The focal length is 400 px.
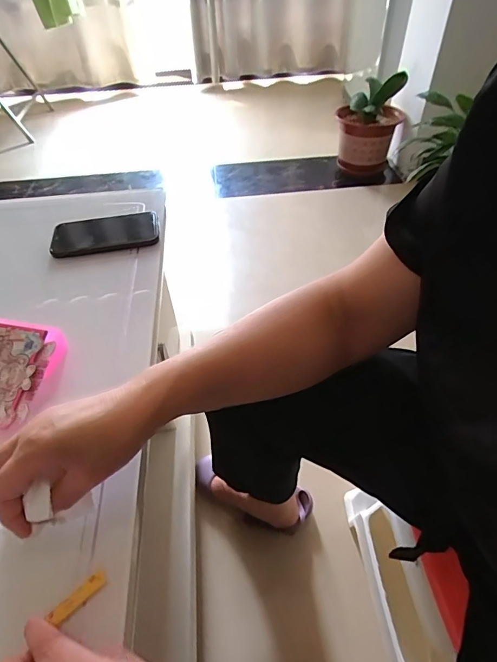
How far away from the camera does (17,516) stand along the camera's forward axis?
0.282 meters

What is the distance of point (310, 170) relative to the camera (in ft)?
5.731

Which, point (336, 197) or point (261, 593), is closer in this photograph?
point (261, 593)

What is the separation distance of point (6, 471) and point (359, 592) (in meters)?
0.656

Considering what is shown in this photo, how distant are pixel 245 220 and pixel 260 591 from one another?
48.14 inches

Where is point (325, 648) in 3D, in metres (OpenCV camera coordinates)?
(0.125, 0.518, 0.645)

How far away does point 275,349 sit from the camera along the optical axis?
0.348 meters

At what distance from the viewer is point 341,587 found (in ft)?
2.274

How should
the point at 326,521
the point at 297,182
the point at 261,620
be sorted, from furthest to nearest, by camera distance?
the point at 297,182, the point at 326,521, the point at 261,620

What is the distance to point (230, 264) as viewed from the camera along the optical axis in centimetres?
158.0

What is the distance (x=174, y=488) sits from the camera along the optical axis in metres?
0.672

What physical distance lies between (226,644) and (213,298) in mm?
1176

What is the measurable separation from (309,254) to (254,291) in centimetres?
30.2

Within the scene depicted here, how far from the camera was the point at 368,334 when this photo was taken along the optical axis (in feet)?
1.187

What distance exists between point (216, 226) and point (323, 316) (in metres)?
1.257

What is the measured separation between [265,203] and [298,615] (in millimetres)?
1349

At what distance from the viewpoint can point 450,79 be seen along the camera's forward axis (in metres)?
1.420

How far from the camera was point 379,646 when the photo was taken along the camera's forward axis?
64.1cm

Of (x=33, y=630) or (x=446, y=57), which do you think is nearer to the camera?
(x=33, y=630)

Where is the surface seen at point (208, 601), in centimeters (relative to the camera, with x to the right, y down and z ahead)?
(-6.8, 45.7, 66.8)

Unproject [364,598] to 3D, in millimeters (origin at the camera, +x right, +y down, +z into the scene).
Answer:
(200, 461, 680)

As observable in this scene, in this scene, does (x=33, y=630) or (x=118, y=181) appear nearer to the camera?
(x=33, y=630)

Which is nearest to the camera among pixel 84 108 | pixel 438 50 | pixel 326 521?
pixel 326 521
